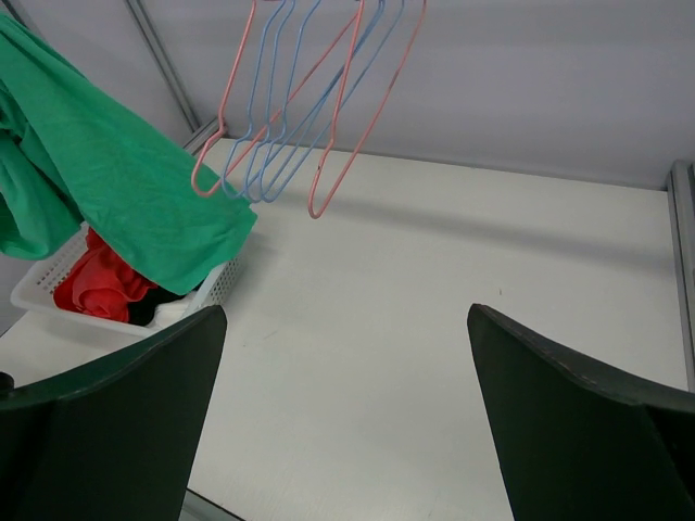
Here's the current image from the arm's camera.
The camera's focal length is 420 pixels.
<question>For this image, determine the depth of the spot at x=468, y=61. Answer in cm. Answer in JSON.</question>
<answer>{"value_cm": 72.4}</answer>
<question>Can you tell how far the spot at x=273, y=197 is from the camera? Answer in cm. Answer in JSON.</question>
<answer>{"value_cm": 89.8}</answer>
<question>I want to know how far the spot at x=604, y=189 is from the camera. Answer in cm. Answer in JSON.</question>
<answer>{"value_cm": 74.5}</answer>
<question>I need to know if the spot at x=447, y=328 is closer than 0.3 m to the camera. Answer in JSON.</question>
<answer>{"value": false}</answer>
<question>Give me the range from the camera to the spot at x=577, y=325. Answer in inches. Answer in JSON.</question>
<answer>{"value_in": 23.1}</answer>
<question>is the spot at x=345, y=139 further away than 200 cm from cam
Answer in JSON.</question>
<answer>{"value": false}</answer>
